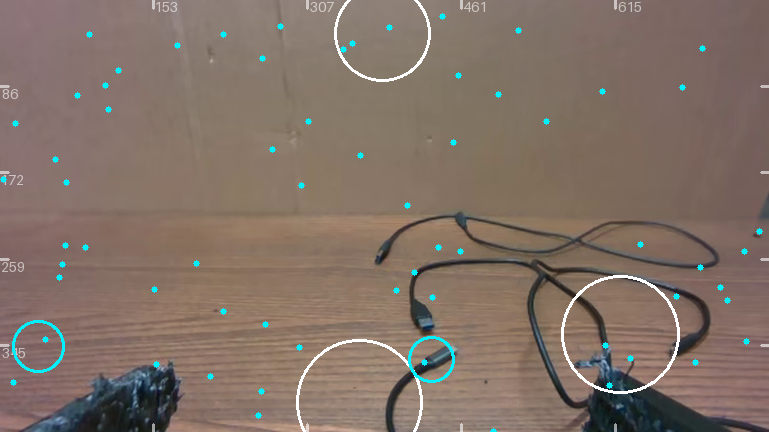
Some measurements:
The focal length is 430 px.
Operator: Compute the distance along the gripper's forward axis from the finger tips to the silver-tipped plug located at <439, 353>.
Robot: 21.5 cm
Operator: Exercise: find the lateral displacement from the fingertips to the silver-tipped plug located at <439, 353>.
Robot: right: 4.3 cm
